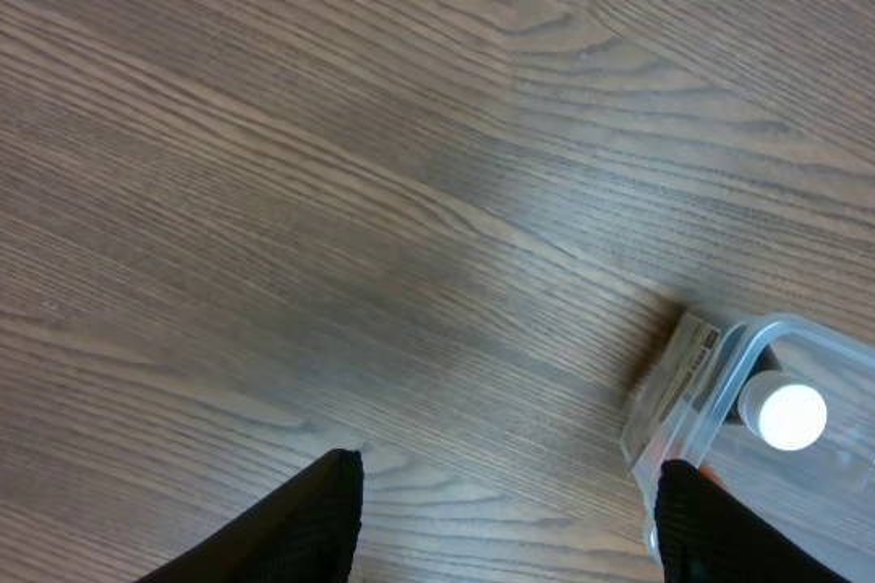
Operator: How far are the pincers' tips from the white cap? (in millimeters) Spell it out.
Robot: one hundred sixty-nine millimetres
